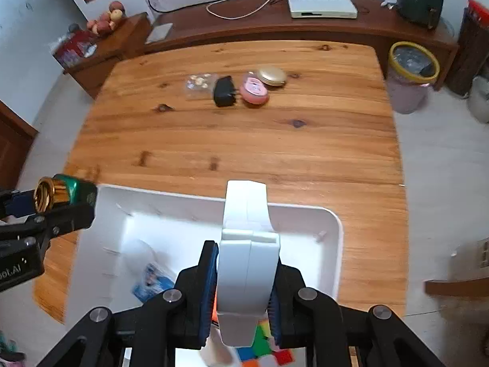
Quick check: width of the pink round case located at [254, 92] (centimeters)? Format: JSON
Answer:
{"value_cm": 4.8}
What distance is the pink round case located at [254, 92] from the camera at (centimeters)? Format: JSON
Answer:
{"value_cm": 37.5}
How far is the white flat case located at [246, 245] to the pink round case located at [254, 92] (centimeters)? Format: JSON
Answer:
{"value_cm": 34.2}
Using depth, how far is the gold compact located at [273, 76] from the black charger located at [223, 92] (centimeters)? Format: JSON
Answer:
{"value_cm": 9.0}
The black charger located at [223, 92] — depth (centimeters)? Format: JSON
Answer:
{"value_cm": 39.5}
Which is farther from the spot the photo was taken from, the white flat case located at [246, 245] or the gold compact located at [273, 76]? Format: JSON
Answer:
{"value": "gold compact"}
